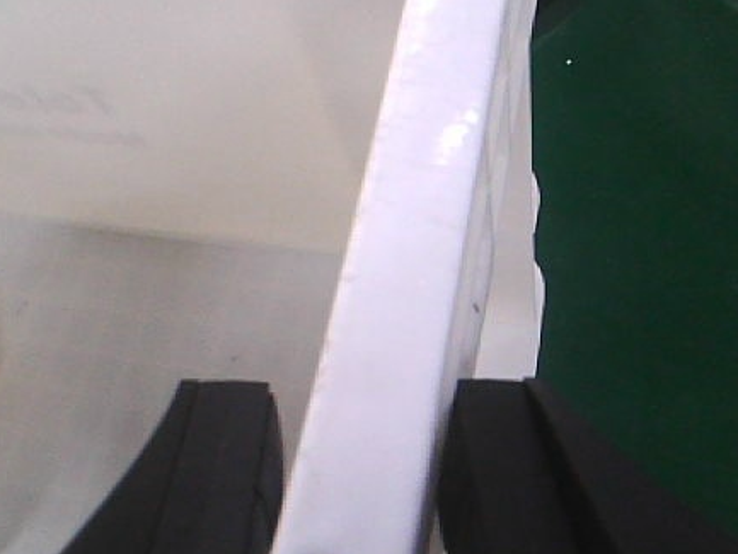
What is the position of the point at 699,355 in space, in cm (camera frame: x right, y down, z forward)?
(14.7, 3.4, 38.1)

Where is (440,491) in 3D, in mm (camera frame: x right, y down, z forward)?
(8, 25, 101)

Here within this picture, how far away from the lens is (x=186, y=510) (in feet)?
0.284

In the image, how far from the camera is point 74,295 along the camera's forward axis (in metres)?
0.366

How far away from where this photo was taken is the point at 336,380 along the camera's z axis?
9.9 centimetres

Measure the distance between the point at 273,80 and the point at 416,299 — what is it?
0.472 ft

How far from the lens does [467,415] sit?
10.1cm

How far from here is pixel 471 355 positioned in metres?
0.125

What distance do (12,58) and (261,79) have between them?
8.3 cm

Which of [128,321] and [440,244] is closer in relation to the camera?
[440,244]

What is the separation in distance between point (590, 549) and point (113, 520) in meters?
0.046

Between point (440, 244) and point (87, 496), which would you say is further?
point (87, 496)

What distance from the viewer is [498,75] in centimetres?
11.5

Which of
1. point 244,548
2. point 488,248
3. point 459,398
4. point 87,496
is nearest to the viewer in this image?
point 244,548

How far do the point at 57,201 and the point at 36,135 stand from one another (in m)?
0.060

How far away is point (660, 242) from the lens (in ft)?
1.336

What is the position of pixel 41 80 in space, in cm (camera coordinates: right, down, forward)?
(-10.4, -6.3, 26.5)

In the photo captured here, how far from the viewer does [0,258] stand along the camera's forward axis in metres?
0.375

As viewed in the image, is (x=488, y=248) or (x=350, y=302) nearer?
(x=350, y=302)

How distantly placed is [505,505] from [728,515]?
11.95 inches

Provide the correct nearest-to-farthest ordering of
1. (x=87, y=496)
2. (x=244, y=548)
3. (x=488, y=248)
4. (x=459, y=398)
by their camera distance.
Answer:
(x=244, y=548) < (x=459, y=398) < (x=488, y=248) < (x=87, y=496)

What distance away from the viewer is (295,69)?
22.2 cm

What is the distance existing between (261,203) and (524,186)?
128 millimetres
